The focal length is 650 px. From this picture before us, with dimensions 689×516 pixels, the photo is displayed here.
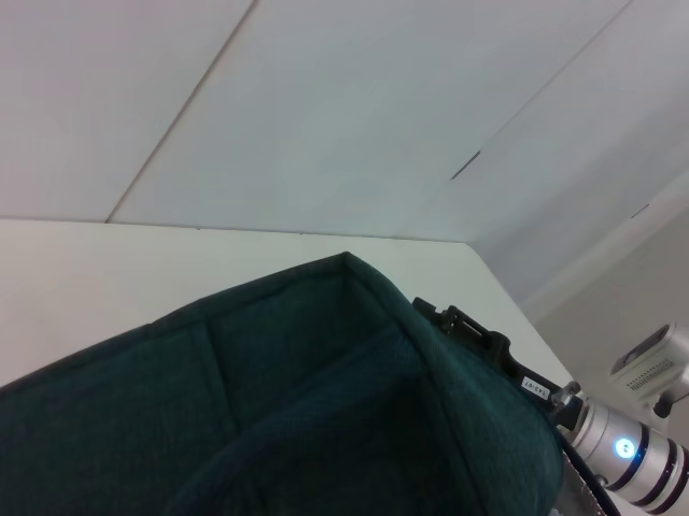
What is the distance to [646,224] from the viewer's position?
4.420 ft

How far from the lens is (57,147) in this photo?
396 mm

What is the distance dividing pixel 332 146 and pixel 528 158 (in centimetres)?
32.4

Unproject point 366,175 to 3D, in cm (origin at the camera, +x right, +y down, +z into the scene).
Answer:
(2.7, -8.0, 61.4)

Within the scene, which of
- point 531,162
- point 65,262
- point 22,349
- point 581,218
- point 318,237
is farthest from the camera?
point 581,218

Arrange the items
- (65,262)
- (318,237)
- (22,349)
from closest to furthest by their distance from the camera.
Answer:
(22,349) → (65,262) → (318,237)

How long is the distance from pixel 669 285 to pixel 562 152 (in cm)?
80.5

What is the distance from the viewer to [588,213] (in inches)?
42.52

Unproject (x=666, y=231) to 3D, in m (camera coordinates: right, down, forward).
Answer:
(0.718, -0.064, 1.445)

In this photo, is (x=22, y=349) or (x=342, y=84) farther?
(x=342, y=84)

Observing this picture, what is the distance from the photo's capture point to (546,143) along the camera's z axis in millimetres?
761

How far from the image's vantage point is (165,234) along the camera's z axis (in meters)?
0.51

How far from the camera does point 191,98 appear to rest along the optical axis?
16.38 inches

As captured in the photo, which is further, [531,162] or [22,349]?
[531,162]

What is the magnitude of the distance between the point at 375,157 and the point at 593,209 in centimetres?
61.6

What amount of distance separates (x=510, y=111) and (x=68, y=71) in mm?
434

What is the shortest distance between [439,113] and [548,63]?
11.8 cm

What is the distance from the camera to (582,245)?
1.24m

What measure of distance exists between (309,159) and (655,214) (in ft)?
3.32

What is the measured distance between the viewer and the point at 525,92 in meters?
0.64

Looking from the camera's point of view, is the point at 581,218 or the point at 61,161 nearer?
the point at 61,161

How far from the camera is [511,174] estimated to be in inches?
31.05

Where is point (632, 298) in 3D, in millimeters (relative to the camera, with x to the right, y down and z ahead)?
(664, 84, 1492)
